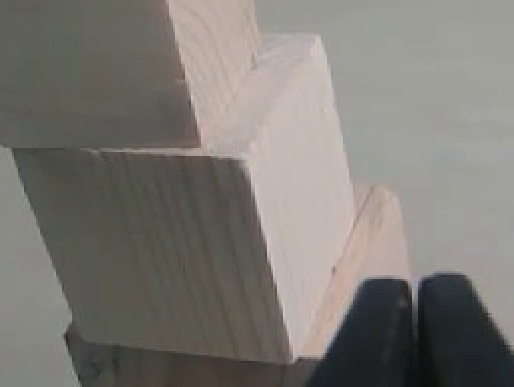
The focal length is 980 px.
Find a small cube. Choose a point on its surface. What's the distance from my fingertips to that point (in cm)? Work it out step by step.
Where the fingertips would meet: pixel (412, 353), depth ≈ 12.0 cm
Small cube: pixel (184, 250), depth ≈ 18.6 cm
Forward = object depth - fingertip depth = 18.6 - 12.0 = 6.6 cm
Right of the fingertips ≈ -4.2 cm
Down from the fingertips ≈ -0.1 cm
Total distance = sqrt(forward^2 + right^2 + down^2) = sqrt(6.6^2 + (-4.2)^2 + (-0.1)^2) = 7.8 cm
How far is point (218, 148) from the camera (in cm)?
17.3
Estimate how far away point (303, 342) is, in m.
0.198
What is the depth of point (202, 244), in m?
0.183
